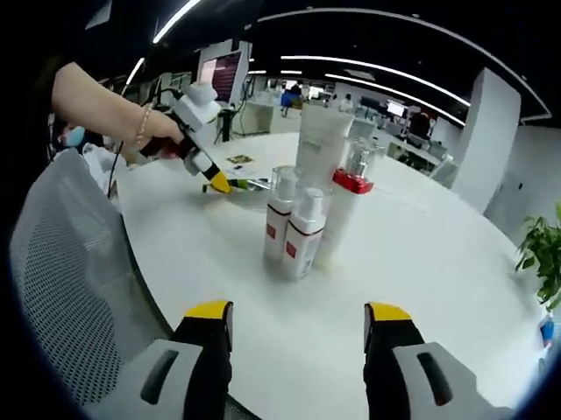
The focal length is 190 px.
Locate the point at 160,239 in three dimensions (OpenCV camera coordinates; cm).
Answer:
(-19.7, 3.2, 22.8)

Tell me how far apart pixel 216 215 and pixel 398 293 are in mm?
313

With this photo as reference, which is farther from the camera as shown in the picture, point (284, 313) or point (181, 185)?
point (181, 185)

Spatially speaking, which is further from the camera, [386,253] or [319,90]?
[319,90]

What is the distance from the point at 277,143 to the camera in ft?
2.321

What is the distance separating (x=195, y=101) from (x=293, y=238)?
247 millimetres

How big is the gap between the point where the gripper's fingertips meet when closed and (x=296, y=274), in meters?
0.081

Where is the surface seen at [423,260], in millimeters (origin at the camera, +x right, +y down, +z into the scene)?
(255, 82, 283)

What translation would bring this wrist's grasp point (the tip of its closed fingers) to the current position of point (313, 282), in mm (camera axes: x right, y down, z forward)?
(17, 26, 95)

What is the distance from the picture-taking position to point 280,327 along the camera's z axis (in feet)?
0.552

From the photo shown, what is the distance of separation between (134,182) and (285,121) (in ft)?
9.155

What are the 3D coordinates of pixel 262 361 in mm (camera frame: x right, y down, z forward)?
(-27, 137, 135)

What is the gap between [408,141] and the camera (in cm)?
244.5

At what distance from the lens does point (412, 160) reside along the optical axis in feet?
8.737

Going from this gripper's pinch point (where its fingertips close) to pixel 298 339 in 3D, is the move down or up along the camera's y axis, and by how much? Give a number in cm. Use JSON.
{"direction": "down", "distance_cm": 6.9}

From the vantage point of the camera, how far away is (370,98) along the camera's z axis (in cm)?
402.7

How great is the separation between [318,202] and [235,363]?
17.1 cm

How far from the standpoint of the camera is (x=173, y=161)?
1.494 ft

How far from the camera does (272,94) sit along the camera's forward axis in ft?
9.159

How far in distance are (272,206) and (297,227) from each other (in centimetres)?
3.9

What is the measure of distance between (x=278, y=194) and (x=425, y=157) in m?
2.521

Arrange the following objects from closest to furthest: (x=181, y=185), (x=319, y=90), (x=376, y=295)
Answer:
(x=376, y=295) → (x=181, y=185) → (x=319, y=90)

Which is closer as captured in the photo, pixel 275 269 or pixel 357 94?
pixel 275 269

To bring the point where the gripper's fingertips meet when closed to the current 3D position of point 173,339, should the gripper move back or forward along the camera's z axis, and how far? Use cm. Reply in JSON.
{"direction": "back", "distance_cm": 7.3}

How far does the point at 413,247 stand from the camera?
1.014 feet

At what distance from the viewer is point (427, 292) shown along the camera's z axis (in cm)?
22.2

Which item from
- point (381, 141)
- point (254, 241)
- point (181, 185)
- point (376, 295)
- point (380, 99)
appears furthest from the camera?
point (380, 99)
